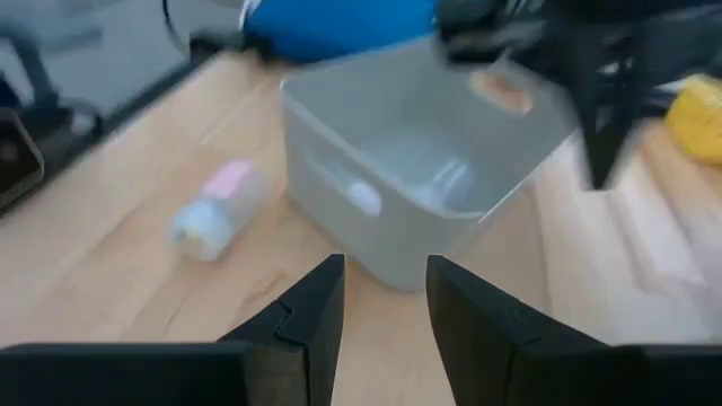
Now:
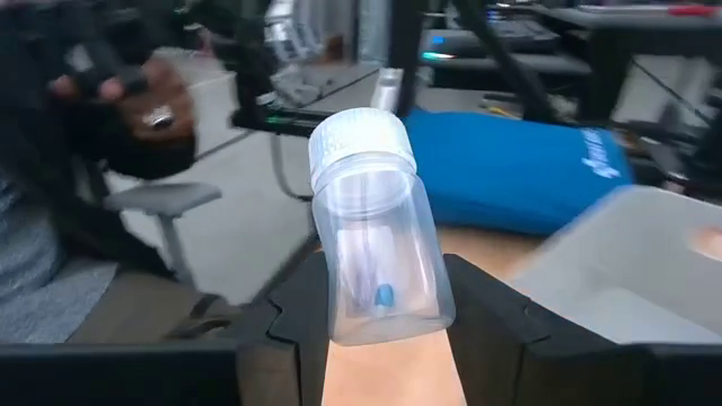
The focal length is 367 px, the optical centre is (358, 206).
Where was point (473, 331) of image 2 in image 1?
on the gripper
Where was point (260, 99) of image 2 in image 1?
out of view
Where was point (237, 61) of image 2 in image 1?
out of view
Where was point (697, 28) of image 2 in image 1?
out of view
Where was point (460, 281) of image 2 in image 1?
on the gripper
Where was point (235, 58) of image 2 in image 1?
out of view
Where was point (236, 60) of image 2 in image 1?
out of view
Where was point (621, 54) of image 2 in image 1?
out of view
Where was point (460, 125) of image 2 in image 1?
out of view
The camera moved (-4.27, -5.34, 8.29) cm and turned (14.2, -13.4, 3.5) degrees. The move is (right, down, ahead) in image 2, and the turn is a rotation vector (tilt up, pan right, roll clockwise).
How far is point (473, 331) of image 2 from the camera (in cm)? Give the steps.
In image 1: it moves with the camera, so can't triangulate
Estimated depth ≈ 8.2 cm
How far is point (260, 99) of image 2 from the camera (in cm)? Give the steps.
In image 1: out of view, so can't triangulate
Estimated depth ≈ 54.6 cm
